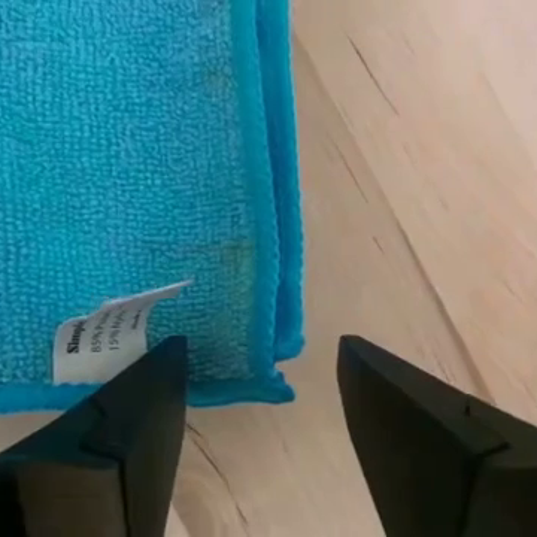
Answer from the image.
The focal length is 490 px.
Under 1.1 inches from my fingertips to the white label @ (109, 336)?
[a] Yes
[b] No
[b]
